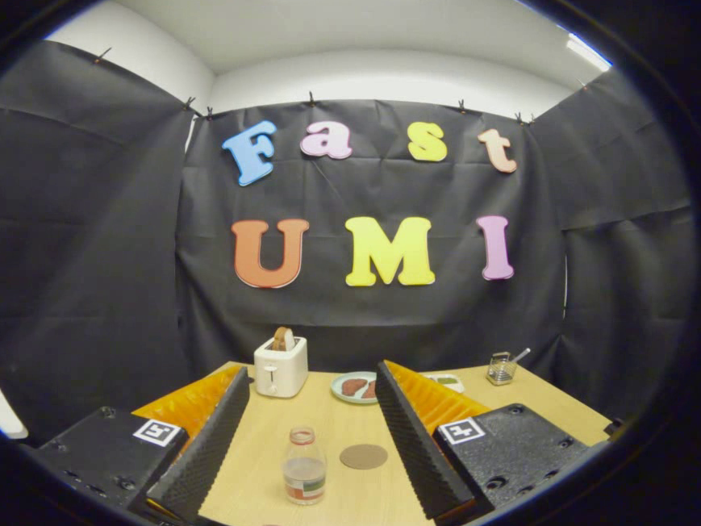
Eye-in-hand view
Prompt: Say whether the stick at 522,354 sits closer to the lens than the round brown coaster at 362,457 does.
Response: no

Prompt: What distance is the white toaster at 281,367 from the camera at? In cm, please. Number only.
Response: 63.2

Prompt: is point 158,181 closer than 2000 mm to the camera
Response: yes

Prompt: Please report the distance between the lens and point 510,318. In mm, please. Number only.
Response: 1000

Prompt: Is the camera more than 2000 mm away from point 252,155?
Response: no

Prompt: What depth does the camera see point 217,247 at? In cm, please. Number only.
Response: 101.1

